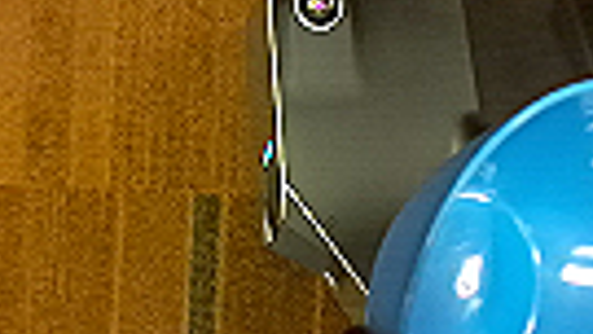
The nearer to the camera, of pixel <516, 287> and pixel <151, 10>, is pixel <516, 287>.
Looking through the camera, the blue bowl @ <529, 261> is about 19 centimeters away.
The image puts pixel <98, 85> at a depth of 69 centimeters.
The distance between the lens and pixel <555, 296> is 18 centimeters.
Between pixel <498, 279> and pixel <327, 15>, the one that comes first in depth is pixel <498, 279>.
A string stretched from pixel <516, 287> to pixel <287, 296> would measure 58 centimeters.
